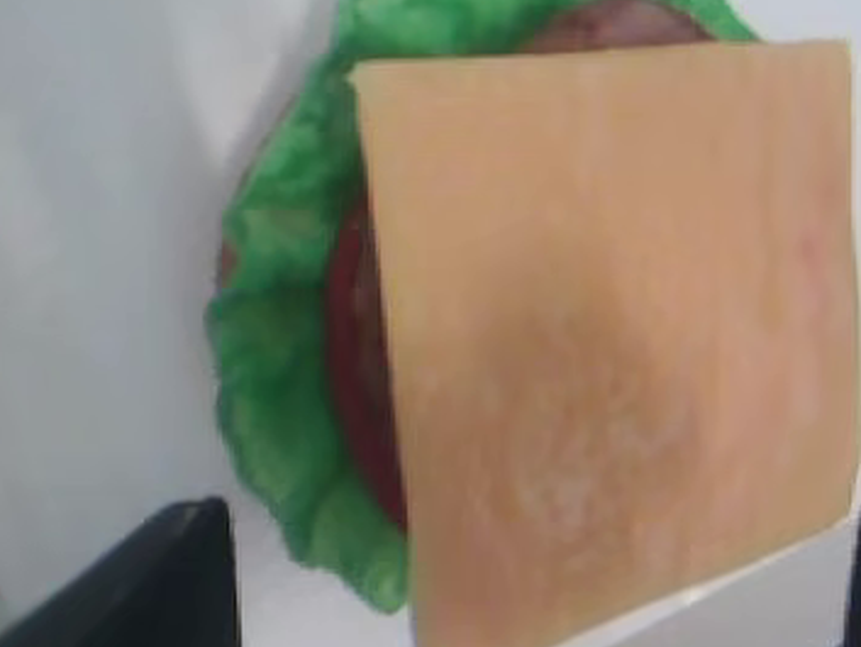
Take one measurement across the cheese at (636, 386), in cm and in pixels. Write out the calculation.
Physical size ≈ 8.2 cm
Opposite edges: (599, 53), (661, 599)
Apparent size = √((661 − 599)² + (599 − 53)²) = 550 px
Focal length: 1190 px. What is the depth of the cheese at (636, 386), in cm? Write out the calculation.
Distance = focal length × physical size ÷ apparent size = 1190 × 8.2 ÷ 550 = 17.7 cm
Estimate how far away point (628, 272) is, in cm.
16.8
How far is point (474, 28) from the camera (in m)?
0.180
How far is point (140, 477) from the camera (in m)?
0.189
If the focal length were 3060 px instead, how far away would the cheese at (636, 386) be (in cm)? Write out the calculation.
Distance = focal length × physical size ÷ apparent size = 3060 × 8.2 ÷ 550 = 45.6 cm
